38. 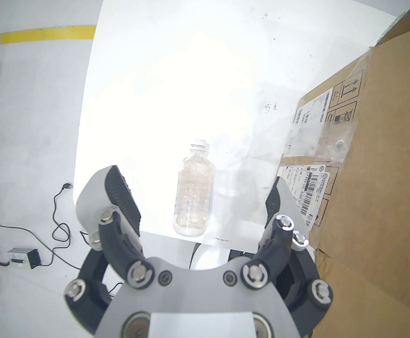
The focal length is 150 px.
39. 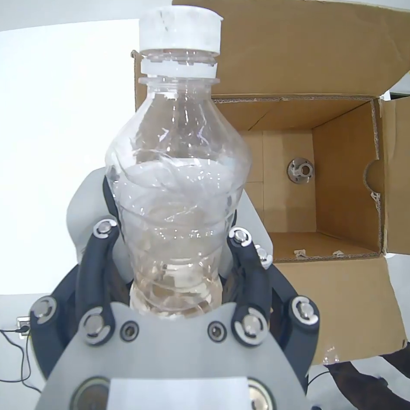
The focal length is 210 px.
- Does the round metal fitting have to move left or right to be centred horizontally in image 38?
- Right.
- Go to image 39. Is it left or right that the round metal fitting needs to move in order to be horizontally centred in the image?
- Left.
